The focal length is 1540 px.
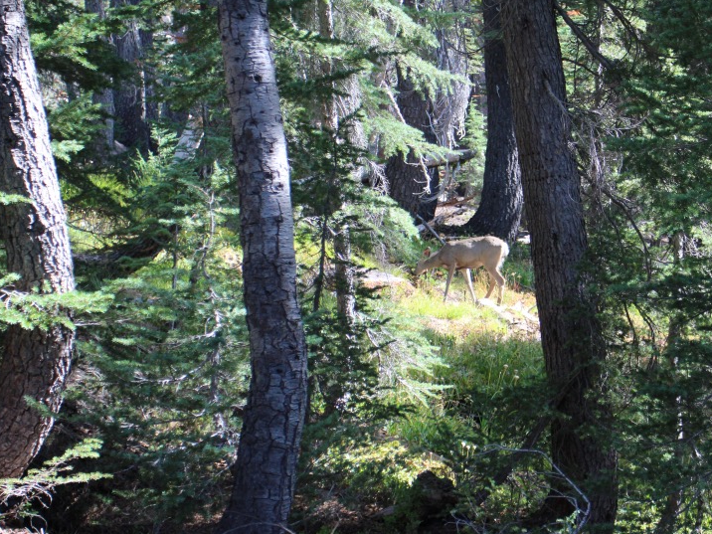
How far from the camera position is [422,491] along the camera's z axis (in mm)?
14083

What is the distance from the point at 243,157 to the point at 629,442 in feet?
12.3

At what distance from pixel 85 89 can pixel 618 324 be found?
19.4 ft

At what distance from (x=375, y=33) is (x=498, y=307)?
9.04 metres

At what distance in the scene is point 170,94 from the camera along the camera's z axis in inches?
554

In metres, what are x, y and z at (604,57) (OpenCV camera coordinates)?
(2.41, -2.03, 14.89)

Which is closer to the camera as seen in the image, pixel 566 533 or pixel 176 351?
pixel 566 533

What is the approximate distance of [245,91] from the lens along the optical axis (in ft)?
32.6

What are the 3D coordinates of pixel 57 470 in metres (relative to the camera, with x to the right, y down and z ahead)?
(-2.34, 1.60, 12.13)

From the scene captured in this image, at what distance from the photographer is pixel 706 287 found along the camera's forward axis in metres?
11.1

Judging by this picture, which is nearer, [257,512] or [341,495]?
[257,512]

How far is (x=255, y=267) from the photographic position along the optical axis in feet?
32.4

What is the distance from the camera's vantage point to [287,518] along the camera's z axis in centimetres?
1017

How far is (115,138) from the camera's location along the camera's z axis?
38.2 m

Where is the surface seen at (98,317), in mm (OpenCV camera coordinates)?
(-2107, 416, 12676)

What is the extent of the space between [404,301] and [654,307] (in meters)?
12.9

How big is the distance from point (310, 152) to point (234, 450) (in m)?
2.80

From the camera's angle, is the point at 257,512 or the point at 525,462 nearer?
the point at 257,512

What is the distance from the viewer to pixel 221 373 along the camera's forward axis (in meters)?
13.4

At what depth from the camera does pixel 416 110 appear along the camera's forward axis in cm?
3494

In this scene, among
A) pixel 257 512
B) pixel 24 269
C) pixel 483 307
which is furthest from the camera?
pixel 483 307

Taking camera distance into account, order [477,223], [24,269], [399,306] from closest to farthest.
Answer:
1. [24,269]
2. [399,306]
3. [477,223]

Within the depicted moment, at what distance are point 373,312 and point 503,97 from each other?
15.9 m
